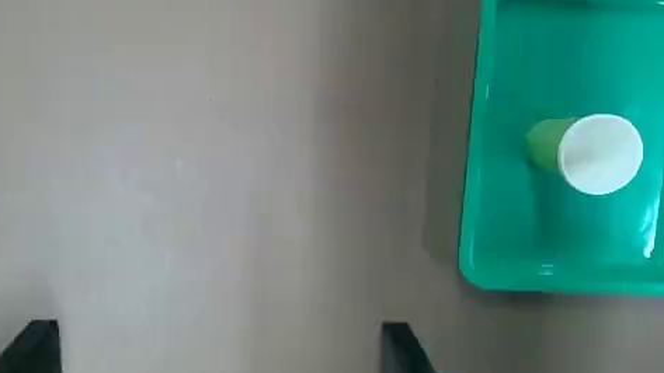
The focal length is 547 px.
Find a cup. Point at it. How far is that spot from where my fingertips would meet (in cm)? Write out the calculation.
Where the fingertips would meet: at (223, 329), depth ≈ 15.6 cm
Cup: at (594, 150), depth ≈ 48.8 cm
Forward = object depth - fingertip depth = 48.8 - 15.6 = 33.2 cm
Right of the fingertips ≈ 31.7 cm
Down from the fingertips ≈ -5.3 cm
Straight-line distance = sqrt(forward^2 + right^2 + down^2) = sqrt(33.2^2 + 31.7^2 + (-5.3)^2) = 46.2 cm
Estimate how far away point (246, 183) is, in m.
0.59
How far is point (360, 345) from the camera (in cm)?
61.0
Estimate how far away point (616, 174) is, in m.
0.49
